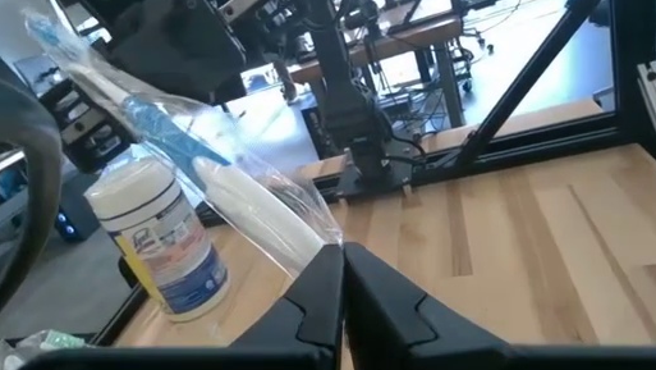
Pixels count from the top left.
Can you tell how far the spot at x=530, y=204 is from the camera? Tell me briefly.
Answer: Measured from the camera, the spot at x=530, y=204 is 0.535 m away.
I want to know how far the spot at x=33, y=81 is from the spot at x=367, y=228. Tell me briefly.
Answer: Measured in 3D, the distance from the spot at x=33, y=81 to the spot at x=367, y=228 is 4.801 m.
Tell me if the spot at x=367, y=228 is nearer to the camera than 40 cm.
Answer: Nope.
